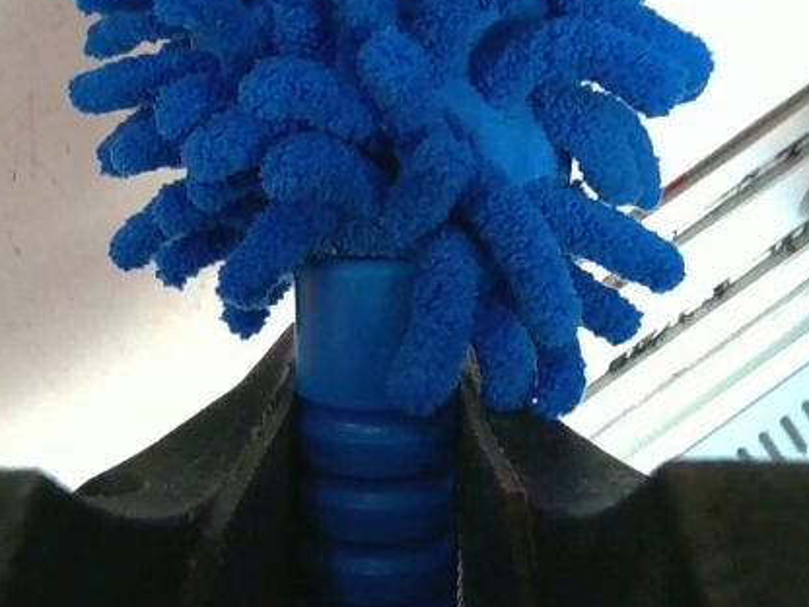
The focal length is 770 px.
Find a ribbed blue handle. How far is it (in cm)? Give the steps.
Location: (378, 483)
Edge pixels: (304, 489), (454, 489)
Span in pixels = 454 - 304 = 150 px
True span ≈ 2.1 cm
Depth = focal length * true span / span in pixels = 770 * 2.1 / 150 = 10.8 cm
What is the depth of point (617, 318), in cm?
11.6
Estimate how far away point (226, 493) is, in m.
0.071
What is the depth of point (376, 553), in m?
0.101
